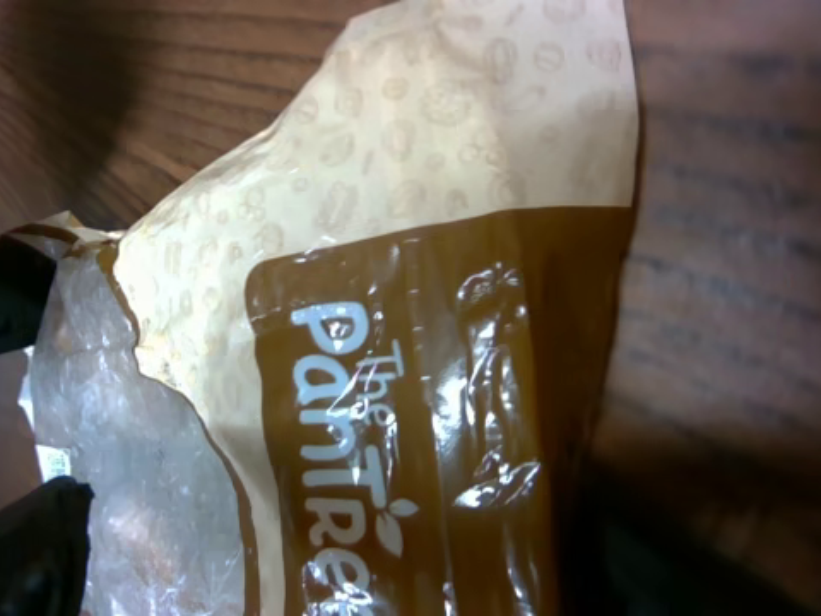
If the hand keeps moving straight where it points, how far until the fingertips are level with the packet located at (x=370, y=276) in centimeters? Use a full sentence.
Moving straight along its axis, the tool tip reaches the level of the packet located at (x=370, y=276) after 0.7 centimeters.
The packet located at (x=370, y=276) is the target. How far do I shift sideways and vertically to align in centimeters? Use a full sentence.
The planar move that aligns the end effector with the packet located at (x=370, y=276) is 0.5 centimeters right and 4.0 centimeters up.
